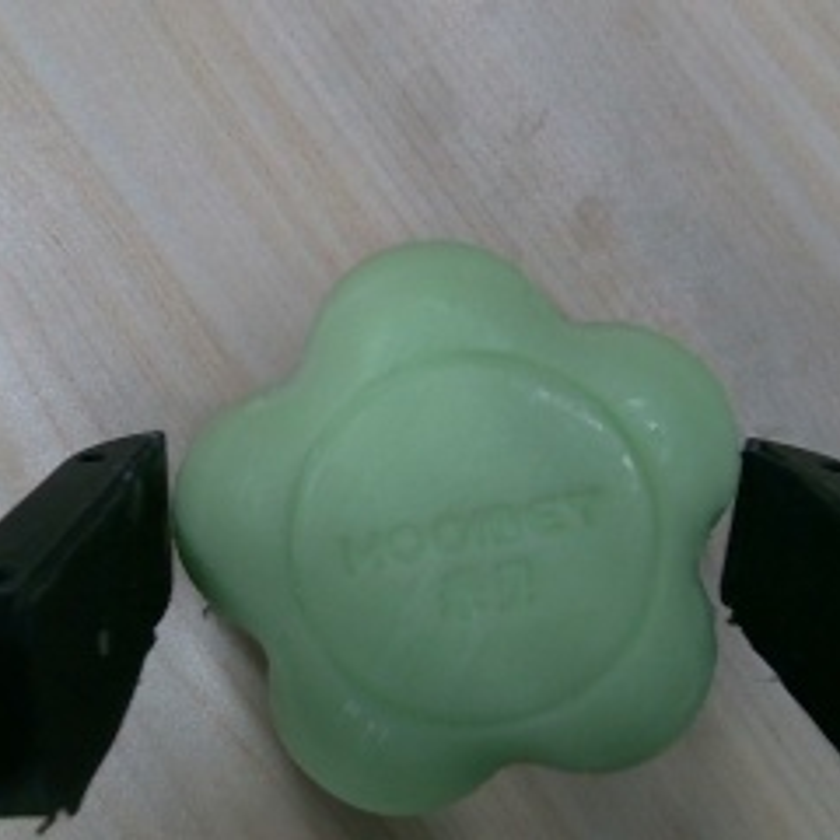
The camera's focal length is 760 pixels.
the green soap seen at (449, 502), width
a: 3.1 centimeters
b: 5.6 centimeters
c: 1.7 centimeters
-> b: 5.6 centimeters
